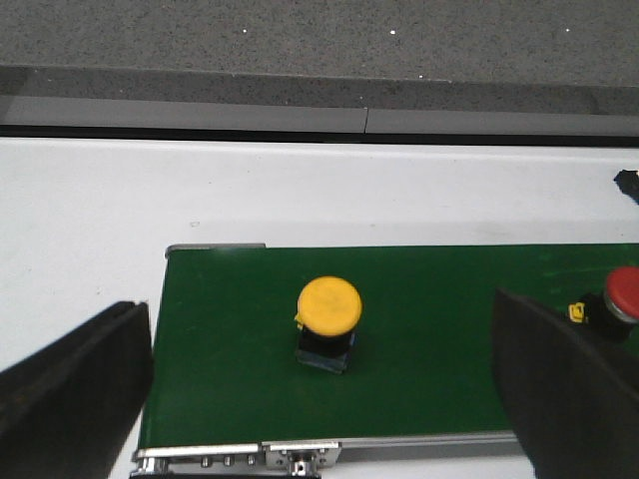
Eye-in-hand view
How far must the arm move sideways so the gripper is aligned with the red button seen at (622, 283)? Right: 7.9 inches
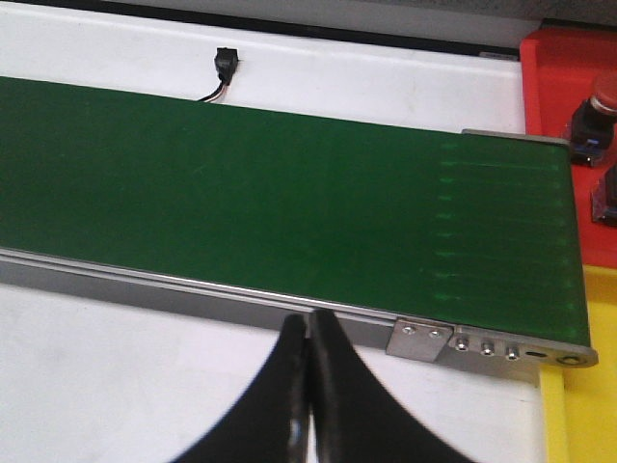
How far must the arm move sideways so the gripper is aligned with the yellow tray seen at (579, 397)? Right: 7.1 inches
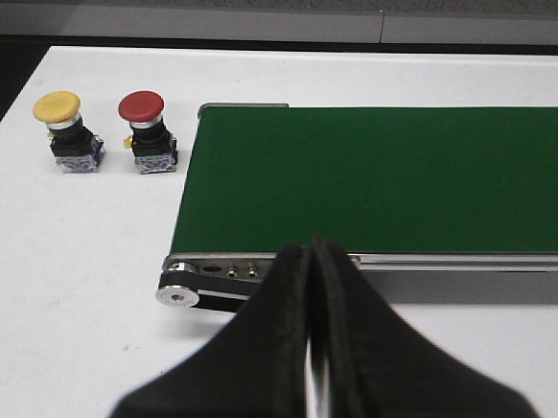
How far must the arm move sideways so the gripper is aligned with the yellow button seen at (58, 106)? Left: 8.2 inches
